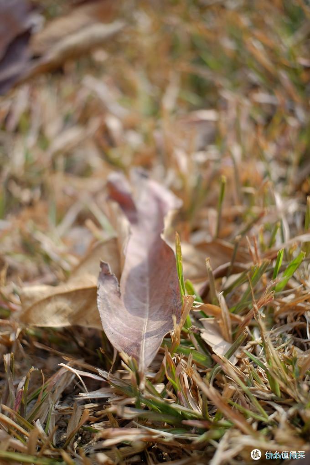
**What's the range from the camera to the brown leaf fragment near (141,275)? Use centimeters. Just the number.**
23.6

